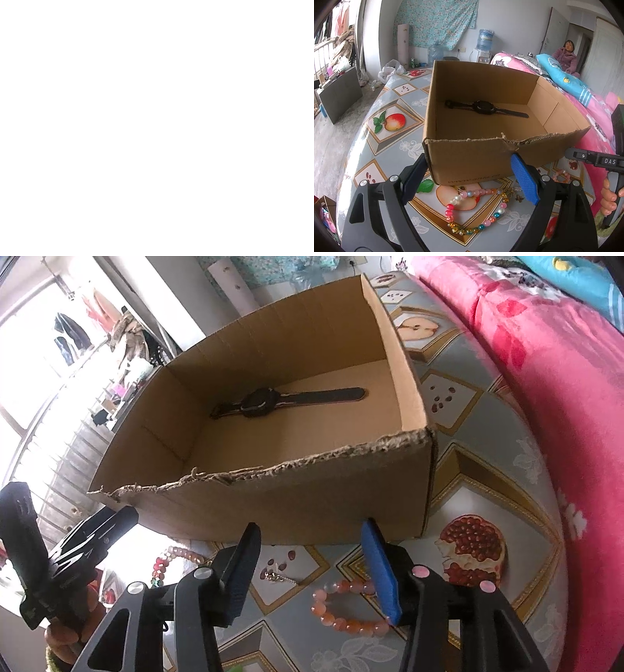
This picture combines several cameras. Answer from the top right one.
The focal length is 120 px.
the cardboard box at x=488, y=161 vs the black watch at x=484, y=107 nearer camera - The cardboard box.
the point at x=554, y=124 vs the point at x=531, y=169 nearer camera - The point at x=531, y=169.
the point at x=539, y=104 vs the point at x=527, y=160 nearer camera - The point at x=527, y=160.
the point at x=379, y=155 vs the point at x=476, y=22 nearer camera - The point at x=379, y=155.
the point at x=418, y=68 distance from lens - 168 centimetres.
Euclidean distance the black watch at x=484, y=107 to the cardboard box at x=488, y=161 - 19 centimetres.
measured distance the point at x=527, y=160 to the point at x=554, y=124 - 19 centimetres.
